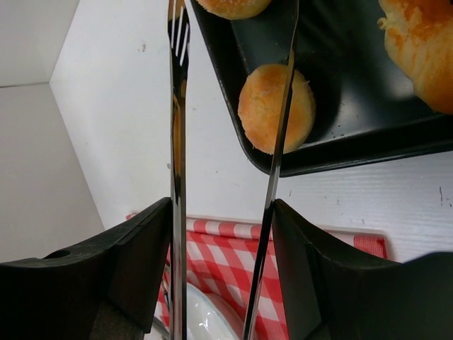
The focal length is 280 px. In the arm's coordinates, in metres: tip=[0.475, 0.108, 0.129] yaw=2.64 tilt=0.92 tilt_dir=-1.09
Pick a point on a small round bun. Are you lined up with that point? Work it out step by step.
Small round bun: at (231, 10)
Where the gripper would land if lowered straight down: (315, 161)
Gap right in the picture ≈ -0.077 m
Gap up in the picture ≈ 0.103 m
Picture right, in the arm's axes = (cos(yaw), sin(yaw)) = (cos(2.64), sin(2.64)) = (-0.877, 0.481)
Picture up, in the arm's axes = (-sin(yaw), cos(yaw)) = (-0.481, -0.877)
Move = gap right × picture right + gap up × picture up = -0.077 × (-0.877, 0.481) + 0.103 × (-0.481, -0.877) = (0.018, -0.127) m
New position = tip + move = (0.475, 0.108) + (0.018, -0.127) = (0.493, -0.019) m
Distance to move = √(0.018² + (-0.127)²) = 0.128 m
Lined up (within 0.02 m)? 0.128 ≥ 0.02, so no
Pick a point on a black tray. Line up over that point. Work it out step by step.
Black tray: at (371, 120)
Where the gripper would land if lowered straight down: (315, 161)
Gap right in the picture ≈ 0.026 m
Gap up in the picture ≈ 0.031 m
Picture right, in the arm's axes = (cos(yaw), sin(yaw)) = (cos(2.64), sin(2.64)) = (-0.877, 0.481)
Picture up, in the arm's axes = (-sin(yaw), cos(yaw)) = (-0.481, -0.877)
Move = gap right × picture right + gap up × picture up = 0.026 × (-0.877, 0.481) + 0.031 × (-0.481, -0.877) = (-0.038, -0.015) m
New position = tip + move = (0.475, 0.108) + (-0.038, -0.015) = (0.437, 0.093) m
Distance to move = √((-0.038)² + (-0.015)²) = 0.041 m
Lined up already (within 0.02 m)? 0.041 ≥ 0.02, so no
